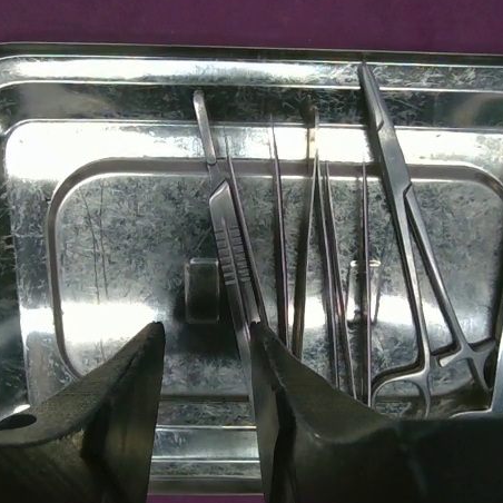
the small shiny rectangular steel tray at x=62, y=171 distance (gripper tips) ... 8 cm.
